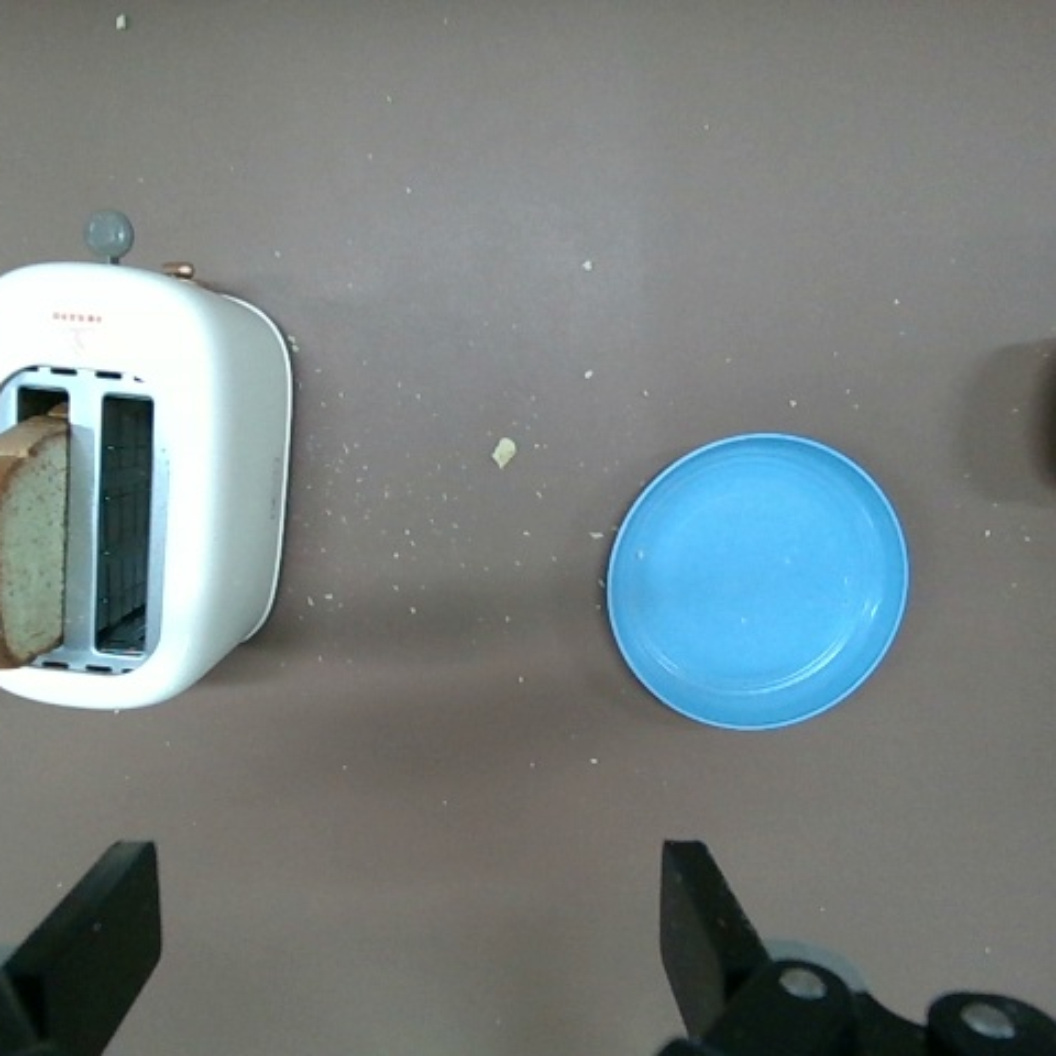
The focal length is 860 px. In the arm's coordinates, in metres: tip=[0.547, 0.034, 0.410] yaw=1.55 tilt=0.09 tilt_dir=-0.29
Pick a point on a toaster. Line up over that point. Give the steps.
Toaster: at (174, 379)
Where the gripper would land: (466, 522)
Offset right in the picture ≈ -0.132 m
Offset up in the picture ≈ 0.097 m
Picture right, in the arm's axes = (cos(yaw), sin(yaw)) = (cos(1.55), sin(1.55)) = (0.021, 1.000)
Picture up, in the arm's axes = (-sin(yaw), cos(yaw)) = (-1.000, 0.021)
Move = offset right · picture right + offset up · picture up = -0.132 · (0.021, 1.000) + 0.097 · (-1.000, 0.021) = (-0.100, -0.130) m
Goal = tip + move = (0.547, 0.034) + (-0.100, -0.130) = (0.447, -0.096) m
Length of the move = √((-0.100)² + (-0.130)²) = 0.164 m
Already lined up (within 0.02 m)? 0.164 ≥ 0.02, so no
